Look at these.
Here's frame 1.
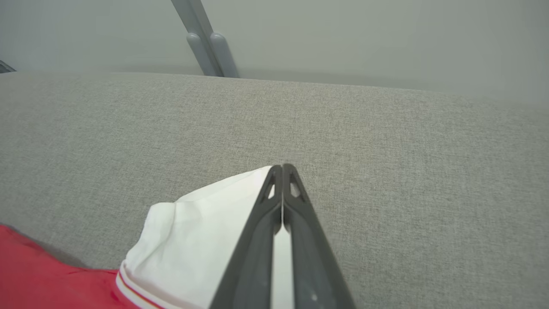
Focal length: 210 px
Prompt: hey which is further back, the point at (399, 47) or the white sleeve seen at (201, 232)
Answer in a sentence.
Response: In terms of distance to the camera, between the point at (399, 47) and the white sleeve seen at (201, 232) the larger belongs to the point at (399, 47).

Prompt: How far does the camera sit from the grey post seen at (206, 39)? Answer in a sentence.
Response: The distance from the camera to the grey post seen at (206, 39) is 0.532 m.

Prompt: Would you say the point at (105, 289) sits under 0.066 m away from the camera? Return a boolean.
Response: false

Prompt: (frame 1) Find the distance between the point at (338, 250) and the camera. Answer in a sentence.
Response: Seen from the camera, the point at (338, 250) lies at a depth of 0.162 m.

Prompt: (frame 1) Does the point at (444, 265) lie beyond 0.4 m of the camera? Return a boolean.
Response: false

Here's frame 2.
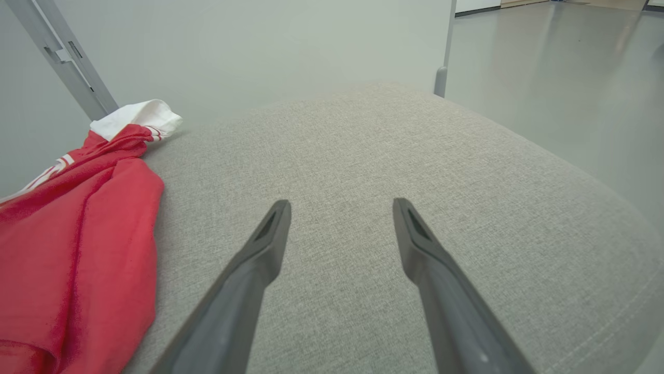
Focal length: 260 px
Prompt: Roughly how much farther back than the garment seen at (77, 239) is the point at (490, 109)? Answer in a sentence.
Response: How much farther the point at (490, 109) is than the garment seen at (77, 239) from the camera: 1.279 m.

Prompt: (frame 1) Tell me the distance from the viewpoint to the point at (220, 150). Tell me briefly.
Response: The point at (220, 150) sits 0.214 m from the camera.

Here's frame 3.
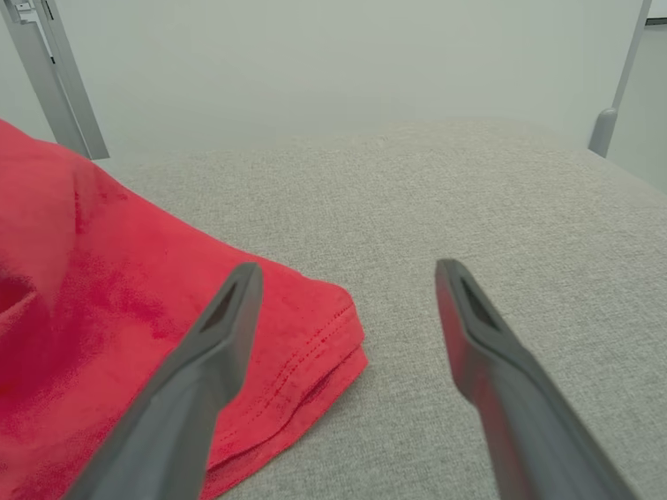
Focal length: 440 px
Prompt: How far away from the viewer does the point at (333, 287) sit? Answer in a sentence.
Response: The point at (333, 287) has a depth from the camera of 0.219 m.

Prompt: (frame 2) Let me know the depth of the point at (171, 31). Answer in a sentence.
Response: Looking through the camera, the point at (171, 31) is about 0.573 m away.

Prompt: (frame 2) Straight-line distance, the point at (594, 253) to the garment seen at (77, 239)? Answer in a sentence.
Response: The garment seen at (77, 239) lies at a distance from the point at (594, 253) of about 0.395 m.

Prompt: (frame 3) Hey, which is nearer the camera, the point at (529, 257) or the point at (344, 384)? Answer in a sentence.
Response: Comparing the point at (529, 257) with the point at (344, 384), the nearer to the camera is the point at (344, 384).

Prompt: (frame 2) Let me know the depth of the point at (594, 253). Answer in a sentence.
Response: In camera coordinates, the point at (594, 253) has a depth of 0.184 m.

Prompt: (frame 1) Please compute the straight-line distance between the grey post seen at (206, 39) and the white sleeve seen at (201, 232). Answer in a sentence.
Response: As the crow flies, the grey post seen at (206, 39) to the white sleeve seen at (201, 232) is 0.522 m.

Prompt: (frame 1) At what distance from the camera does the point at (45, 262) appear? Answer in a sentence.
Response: Seen from the camera, the point at (45, 262) lies at a depth of 0.166 m.

